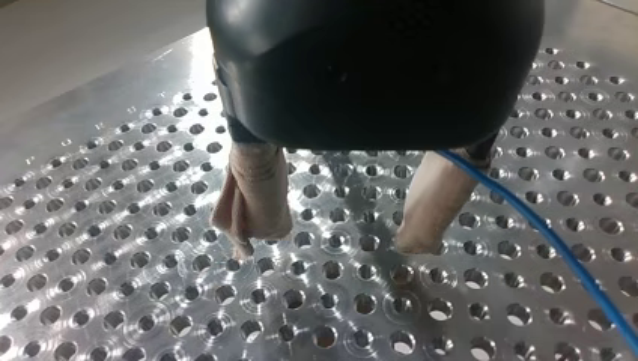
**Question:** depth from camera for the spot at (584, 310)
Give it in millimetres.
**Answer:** 168 mm

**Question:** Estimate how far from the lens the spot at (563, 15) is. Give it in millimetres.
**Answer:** 293 mm

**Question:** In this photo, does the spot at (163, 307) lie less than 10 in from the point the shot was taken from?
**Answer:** Yes

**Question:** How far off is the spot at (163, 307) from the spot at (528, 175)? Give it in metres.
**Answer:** 0.172 m

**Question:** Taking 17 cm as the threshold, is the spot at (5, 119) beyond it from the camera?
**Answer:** Yes

